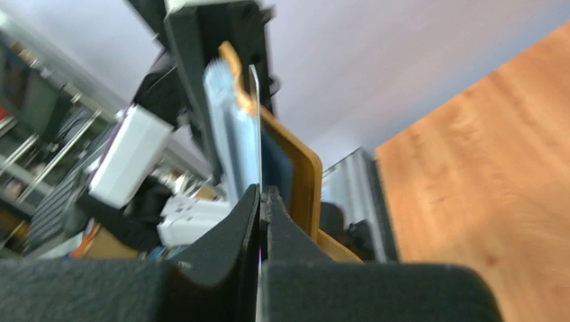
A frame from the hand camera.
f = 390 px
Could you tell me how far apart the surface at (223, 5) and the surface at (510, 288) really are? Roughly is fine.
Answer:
~42 cm
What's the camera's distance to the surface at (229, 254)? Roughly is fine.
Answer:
~8 cm
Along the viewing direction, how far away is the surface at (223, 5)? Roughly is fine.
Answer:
~27 cm
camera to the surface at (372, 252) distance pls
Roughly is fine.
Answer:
~62 cm
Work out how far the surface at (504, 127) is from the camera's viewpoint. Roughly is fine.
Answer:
~59 cm
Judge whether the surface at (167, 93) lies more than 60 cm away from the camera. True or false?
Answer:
false
